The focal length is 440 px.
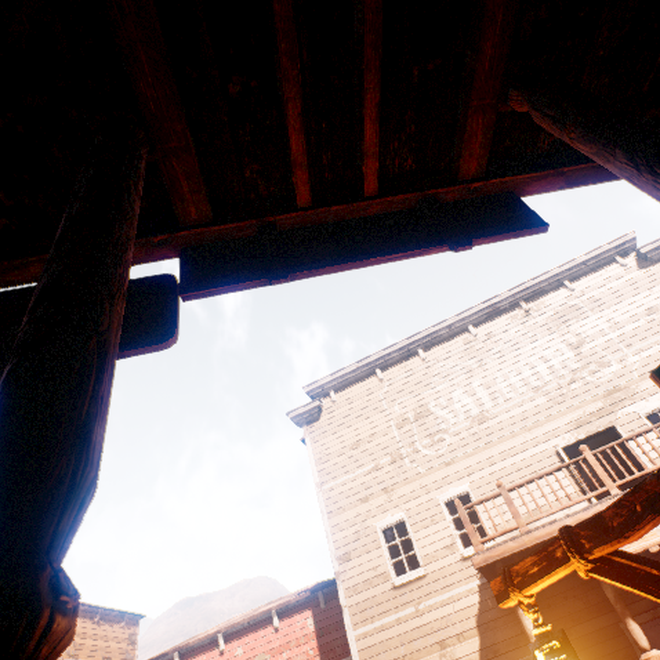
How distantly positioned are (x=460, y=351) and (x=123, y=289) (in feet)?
49.8

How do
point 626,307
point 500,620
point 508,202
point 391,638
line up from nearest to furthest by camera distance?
point 508,202 → point 500,620 → point 391,638 → point 626,307

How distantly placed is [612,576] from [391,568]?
11.5 metres

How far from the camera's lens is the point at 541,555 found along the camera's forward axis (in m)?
2.40

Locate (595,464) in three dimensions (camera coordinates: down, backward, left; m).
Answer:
(2.73, -8.97, -5.45)

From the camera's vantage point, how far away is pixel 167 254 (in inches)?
94.6

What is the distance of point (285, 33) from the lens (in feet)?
6.00

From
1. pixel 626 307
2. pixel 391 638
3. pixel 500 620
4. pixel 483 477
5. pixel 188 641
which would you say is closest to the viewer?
pixel 500 620

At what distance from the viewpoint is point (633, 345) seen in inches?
519

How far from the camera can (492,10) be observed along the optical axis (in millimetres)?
1936

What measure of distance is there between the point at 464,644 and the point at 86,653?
18712 mm

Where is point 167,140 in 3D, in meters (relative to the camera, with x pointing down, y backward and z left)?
(-0.88, -2.03, 0.75)

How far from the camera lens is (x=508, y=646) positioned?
34.0ft

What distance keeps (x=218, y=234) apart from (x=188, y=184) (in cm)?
29

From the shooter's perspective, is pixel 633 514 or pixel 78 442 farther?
pixel 633 514

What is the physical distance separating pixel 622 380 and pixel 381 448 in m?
7.48

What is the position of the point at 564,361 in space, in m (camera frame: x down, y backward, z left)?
(0.95, -13.79, -7.43)

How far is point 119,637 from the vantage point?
2269cm

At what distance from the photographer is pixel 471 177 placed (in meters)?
2.54

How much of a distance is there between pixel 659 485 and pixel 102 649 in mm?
27068

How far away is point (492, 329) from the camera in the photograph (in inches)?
610

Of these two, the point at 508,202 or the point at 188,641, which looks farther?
the point at 188,641

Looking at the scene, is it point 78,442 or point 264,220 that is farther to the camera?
point 264,220
